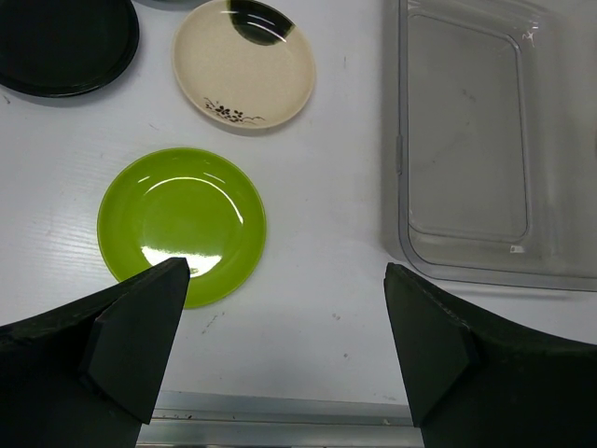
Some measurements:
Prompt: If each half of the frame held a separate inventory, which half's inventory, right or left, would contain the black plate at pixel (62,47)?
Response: left

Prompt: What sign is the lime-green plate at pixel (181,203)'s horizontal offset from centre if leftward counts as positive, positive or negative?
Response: positive

